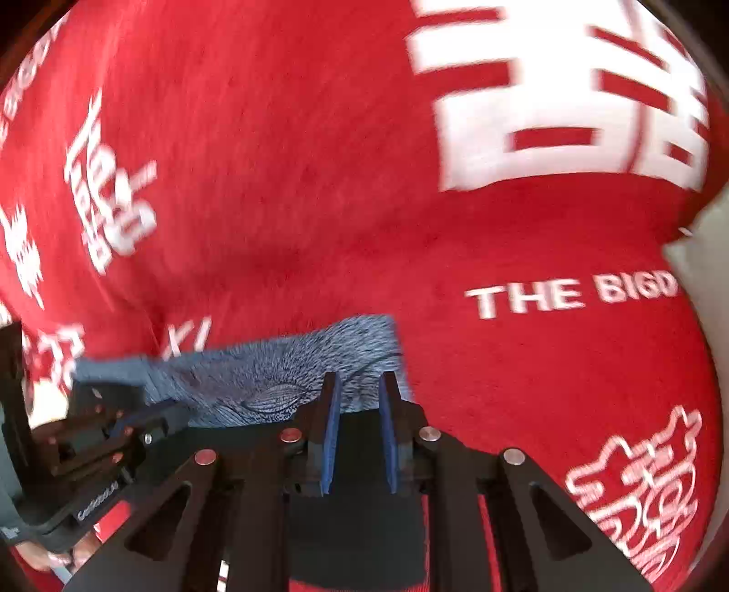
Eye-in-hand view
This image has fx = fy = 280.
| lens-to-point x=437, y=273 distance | 0.210m |
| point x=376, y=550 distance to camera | 0.129m |
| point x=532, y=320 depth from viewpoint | 0.176m |
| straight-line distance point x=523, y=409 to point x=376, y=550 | 0.133m |
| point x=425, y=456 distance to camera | 0.077m |
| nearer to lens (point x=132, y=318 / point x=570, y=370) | point x=570, y=370 |
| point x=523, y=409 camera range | 0.153m |
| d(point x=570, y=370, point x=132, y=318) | 0.471m |
